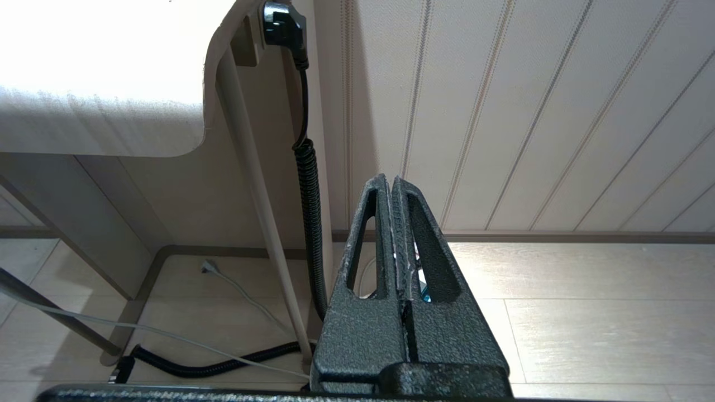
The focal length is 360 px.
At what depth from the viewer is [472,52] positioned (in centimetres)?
67.4

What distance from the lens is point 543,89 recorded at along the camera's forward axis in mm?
736

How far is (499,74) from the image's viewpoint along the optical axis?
71.1cm

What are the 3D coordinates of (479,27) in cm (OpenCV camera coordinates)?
(21.4, -31.3, 64.0)

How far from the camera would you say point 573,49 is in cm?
67.1

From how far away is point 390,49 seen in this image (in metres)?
0.672

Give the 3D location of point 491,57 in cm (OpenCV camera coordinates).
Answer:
(25.1, -27.5, 68.1)

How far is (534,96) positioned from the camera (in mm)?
754

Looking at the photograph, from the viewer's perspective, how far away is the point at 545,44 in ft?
2.174

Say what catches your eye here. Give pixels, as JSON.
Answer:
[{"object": "black coiled cable", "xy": [310, 223]}]

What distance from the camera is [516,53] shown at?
0.676 metres
